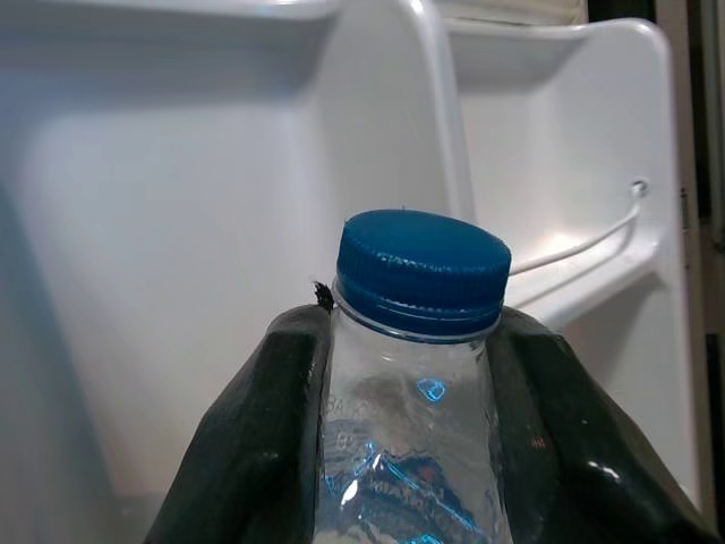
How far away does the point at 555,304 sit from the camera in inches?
8.43

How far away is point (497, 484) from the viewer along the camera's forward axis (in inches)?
2.90

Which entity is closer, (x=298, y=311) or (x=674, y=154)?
(x=298, y=311)

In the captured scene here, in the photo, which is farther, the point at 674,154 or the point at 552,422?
the point at 674,154

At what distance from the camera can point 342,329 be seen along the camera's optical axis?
76 millimetres

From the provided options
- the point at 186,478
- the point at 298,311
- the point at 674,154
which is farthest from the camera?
the point at 674,154

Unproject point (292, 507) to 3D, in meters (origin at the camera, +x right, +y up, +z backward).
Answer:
(-0.010, -0.032, -0.063)

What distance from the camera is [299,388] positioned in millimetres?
68

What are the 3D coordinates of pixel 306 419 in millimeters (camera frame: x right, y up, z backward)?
(-9, -21, -66)

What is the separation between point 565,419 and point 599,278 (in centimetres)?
19.7

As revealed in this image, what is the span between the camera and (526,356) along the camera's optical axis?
73 mm

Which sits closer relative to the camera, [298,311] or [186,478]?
[186,478]

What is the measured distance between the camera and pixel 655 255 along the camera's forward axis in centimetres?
24.6

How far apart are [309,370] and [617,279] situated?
0.711 ft

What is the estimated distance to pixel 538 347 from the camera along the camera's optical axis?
0.074 m

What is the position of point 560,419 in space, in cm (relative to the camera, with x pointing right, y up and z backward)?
(2.6, -2.1, -6.3)

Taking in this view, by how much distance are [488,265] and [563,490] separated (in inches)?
1.27

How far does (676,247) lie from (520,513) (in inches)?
9.02

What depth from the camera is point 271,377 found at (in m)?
0.068

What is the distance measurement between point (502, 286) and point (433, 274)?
1.4cm

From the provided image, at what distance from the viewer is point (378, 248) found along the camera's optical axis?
72 mm

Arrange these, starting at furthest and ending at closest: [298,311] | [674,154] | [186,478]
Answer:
[674,154] > [298,311] > [186,478]
